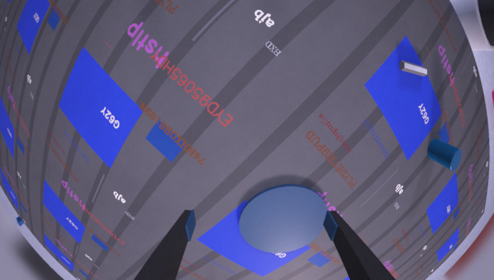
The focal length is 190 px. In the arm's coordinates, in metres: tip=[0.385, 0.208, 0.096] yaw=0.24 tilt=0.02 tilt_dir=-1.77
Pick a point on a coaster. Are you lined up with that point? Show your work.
Coaster: pixel (282, 218)
Going straight down, the gripper lands at: (258, 179)
Gap right in the image ≈ 0.024 m
Gap up in the image ≈ -0.039 m
Image right, in the arm's axes = (cos(yaw), sin(yaw)) = (cos(0.24), sin(0.24)) = (0.971, 0.238)
Image up, in the arm's axes = (-sin(yaw), cos(yaw)) = (-0.238, 0.971)
Move = gap right × image right + gap up × image up = 0.024 × (0.971, 0.238) + (-0.039) × (-0.238, 0.971) = (0.033, -0.032) m
Goal = tip + move = (0.385, 0.208) + (0.033, -0.032) = (0.418, 0.176) m
Distance to move = √(0.033² + (-0.032)²) = 0.046 m
Lined up (within 0.02 m)? 0.046 ≥ 0.02, so no
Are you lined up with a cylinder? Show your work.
Cylinder: pixel (444, 154)
Going straight down, the gripper lands at: (258, 179)
Gap right in the image ≈ 0.190 m
Gap up in the image ≈ 0.033 m
Image right, in the arm's axes = (cos(yaw), sin(yaw)) = (cos(0.24), sin(0.24)) = (0.971, 0.238)
Image up, in the arm's axes = (-sin(yaw), cos(yaw)) = (-0.238, 0.971)
Move = gap right × image right + gap up × image up = 0.190 × (0.971, 0.238) + 0.033 × (-0.238, 0.971) = (0.177, 0.077) m
Goal = tip + move = (0.385, 0.208) + (0.177, 0.077) = (0.562, 0.285) m
Distance to move = √(0.177² + 0.077²) = 0.193 m
Lined up (within 0.02 m)? 0.193 ≥ 0.02, so no
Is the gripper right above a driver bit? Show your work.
Driver bit: pixel (412, 68)
Going straight down, the gripper lands at: (258, 179)
Gap right in the image ≈ 0.134 m
Gap up in the image ≈ 0.107 m
Image right, in the arm's axes = (cos(yaw), sin(yaw)) = (cos(0.24), sin(0.24)) = (0.971, 0.238)
Image up, in the arm's axes = (-sin(yaw), cos(yaw)) = (-0.238, 0.971)
Move = gap right × image right + gap up × image up = 0.134 × (0.971, 0.238) + 0.107 × (-0.238, 0.971) = (0.105, 0.136) m
Goal = tip + move = (0.385, 0.208) + (0.105, 0.136) = (0.490, 0.344) m
Distance to move = √(0.105² + 0.136²) = 0.172 m
Lined up (within 0.02 m)? 0.172 ≥ 0.02, so no
